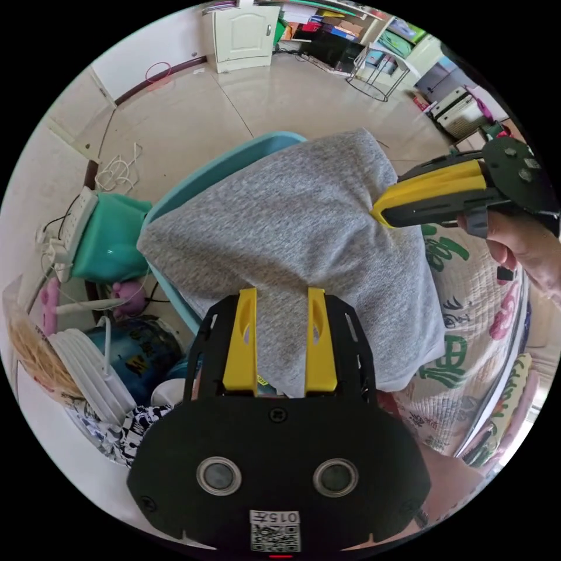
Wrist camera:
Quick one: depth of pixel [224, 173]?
351 mm.
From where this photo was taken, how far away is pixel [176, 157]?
662 mm.
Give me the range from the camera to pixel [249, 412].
46 mm.
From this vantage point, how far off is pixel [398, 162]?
779 mm.
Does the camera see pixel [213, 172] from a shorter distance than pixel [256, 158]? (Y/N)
Y.
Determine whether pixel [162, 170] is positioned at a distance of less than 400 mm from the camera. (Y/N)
N.
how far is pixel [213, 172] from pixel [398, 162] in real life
1238 mm.
